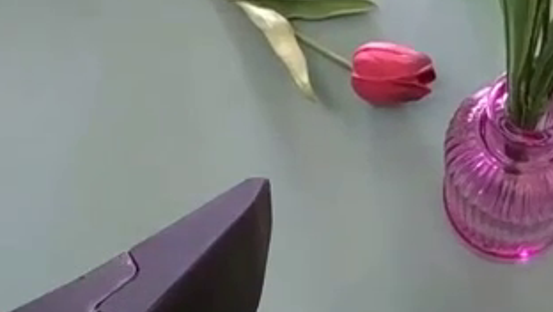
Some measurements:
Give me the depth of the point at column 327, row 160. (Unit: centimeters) Approximately 33.3 cm
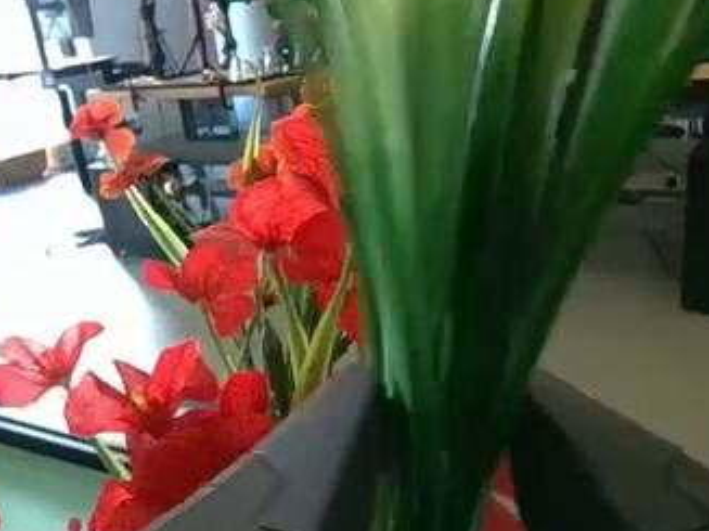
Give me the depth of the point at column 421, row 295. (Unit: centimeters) Approximately 8.3 cm
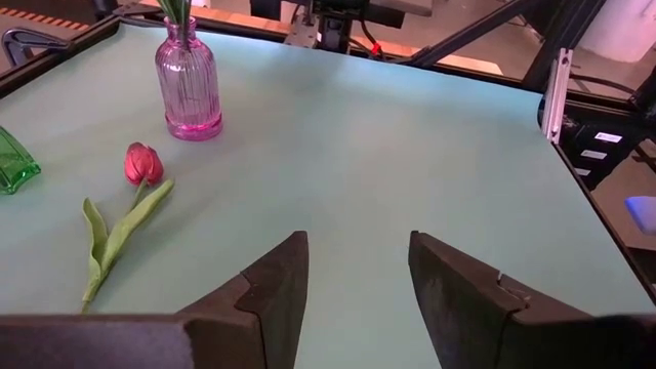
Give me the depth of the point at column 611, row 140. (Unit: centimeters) Approximately 62.2 cm
